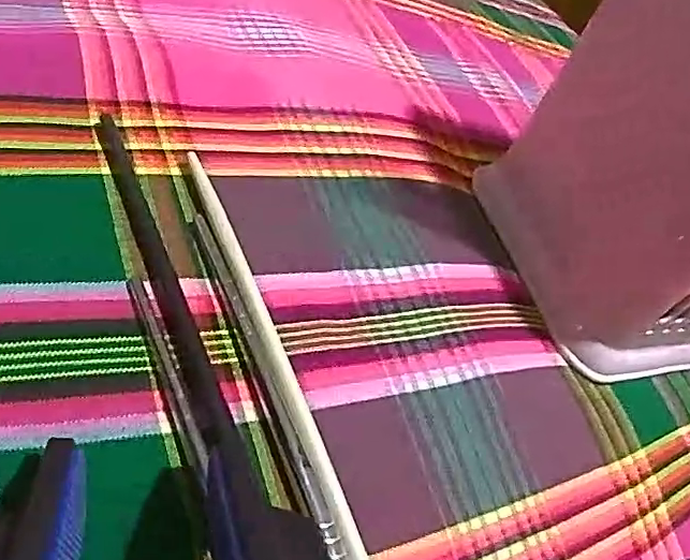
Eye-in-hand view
Next: depth of the spot at pixel (487, 23) minus depth of the spot at pixel (419, 544). (Unit: centimeters) Reply in plain English.
My estimate is 25.9cm.
What is the true 3D distance from the spot at pixel (260, 149) to the spot at pixel (152, 509) (centimeters)? Reply in plain English.
12.2cm or so.
For this image, determine the depth of the spot at pixel (626, 252). (Unit: centimeters) Reply in plain English.
Close to 20.6cm.
Quick one: depth of the spot at pixel (112, 379) (centimeters)? Reply in plain English.
13.4cm.
